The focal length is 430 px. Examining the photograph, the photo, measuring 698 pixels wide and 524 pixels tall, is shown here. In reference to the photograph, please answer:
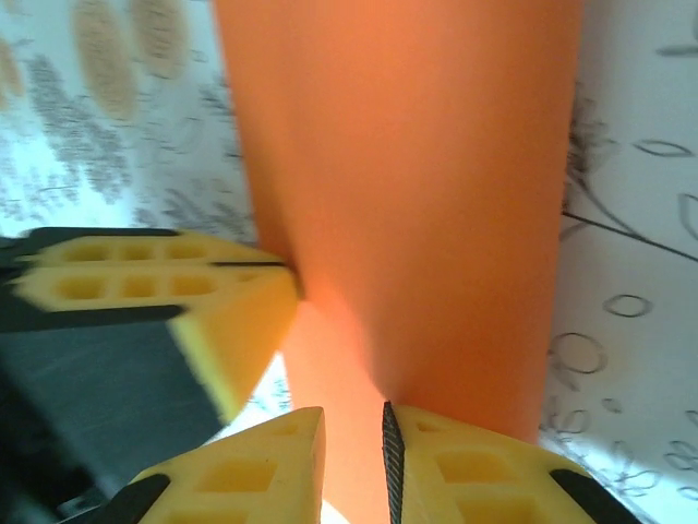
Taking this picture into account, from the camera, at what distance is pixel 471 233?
8.0cm

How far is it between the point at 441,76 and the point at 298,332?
87 mm

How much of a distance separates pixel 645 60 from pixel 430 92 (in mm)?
32

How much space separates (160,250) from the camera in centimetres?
11.8

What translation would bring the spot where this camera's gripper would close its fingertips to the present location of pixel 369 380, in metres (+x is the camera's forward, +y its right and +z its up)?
(0.017, 0.003, 0.005)

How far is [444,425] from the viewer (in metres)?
0.08

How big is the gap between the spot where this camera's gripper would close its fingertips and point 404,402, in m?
0.01

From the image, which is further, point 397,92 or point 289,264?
point 289,264

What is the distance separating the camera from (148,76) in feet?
0.45

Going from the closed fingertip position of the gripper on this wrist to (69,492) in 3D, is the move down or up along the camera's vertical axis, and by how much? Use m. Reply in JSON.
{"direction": "down", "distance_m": 0.023}

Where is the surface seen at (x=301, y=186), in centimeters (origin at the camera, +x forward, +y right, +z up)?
(10.8, -1.3, 1.9)

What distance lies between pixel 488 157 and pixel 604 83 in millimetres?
20

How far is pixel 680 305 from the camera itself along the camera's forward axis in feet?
0.22

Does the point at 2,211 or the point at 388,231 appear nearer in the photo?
the point at 388,231

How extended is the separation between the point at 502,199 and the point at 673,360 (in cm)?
3.9

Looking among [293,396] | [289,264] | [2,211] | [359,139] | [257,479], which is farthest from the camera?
[2,211]

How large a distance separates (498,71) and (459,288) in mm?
40

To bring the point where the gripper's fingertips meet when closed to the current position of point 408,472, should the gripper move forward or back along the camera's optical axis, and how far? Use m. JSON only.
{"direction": "back", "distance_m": 0.028}

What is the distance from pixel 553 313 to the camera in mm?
81

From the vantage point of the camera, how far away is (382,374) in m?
0.11

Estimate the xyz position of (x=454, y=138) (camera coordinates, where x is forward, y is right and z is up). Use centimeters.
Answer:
(7.5, 1.8, 2.2)

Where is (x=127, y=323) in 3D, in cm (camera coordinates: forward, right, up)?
(8.6, -4.6, -1.3)

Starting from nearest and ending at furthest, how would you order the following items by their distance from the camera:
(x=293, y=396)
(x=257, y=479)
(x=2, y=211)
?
(x=257, y=479) → (x=293, y=396) → (x=2, y=211)

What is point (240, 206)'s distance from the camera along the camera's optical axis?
131mm

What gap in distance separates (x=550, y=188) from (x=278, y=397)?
130mm

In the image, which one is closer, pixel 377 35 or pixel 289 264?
pixel 377 35

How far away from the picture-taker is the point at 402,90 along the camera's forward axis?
78mm
